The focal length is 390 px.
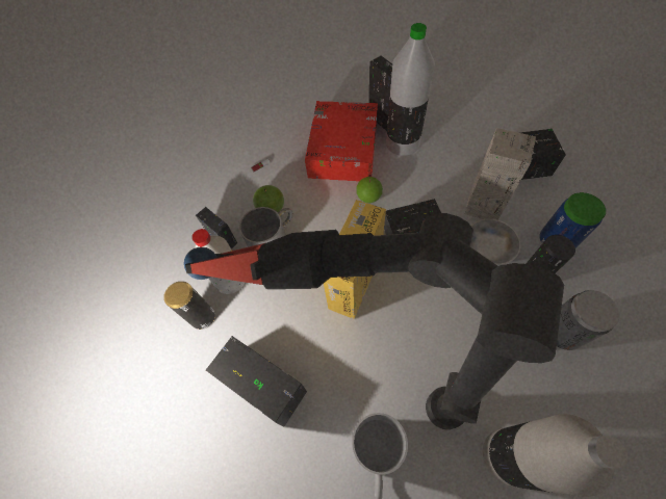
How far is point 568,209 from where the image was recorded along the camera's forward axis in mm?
753

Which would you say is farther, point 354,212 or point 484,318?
point 354,212

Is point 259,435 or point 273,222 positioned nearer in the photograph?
point 259,435

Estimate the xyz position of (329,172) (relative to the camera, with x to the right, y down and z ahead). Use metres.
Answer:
(-0.009, -0.190, 0.958)

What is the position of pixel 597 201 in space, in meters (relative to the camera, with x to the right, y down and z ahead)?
(0.512, -0.094, 0.756)

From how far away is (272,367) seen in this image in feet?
2.236

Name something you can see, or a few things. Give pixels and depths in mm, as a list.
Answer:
- jar (586, 319): 650 mm
- box (500, 174): 767 mm

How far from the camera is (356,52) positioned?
1222 millimetres

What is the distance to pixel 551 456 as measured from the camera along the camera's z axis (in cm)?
45.3

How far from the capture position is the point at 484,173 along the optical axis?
2.560 feet

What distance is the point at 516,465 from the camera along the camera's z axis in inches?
21.04

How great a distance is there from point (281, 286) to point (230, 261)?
0.073 meters

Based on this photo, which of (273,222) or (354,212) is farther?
(273,222)

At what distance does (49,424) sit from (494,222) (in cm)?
98.3

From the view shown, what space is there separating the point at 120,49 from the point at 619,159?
4.985 ft

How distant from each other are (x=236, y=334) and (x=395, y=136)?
1.950ft

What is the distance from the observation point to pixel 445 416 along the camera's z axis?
0.659 meters

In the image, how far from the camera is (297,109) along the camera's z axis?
1.113 meters
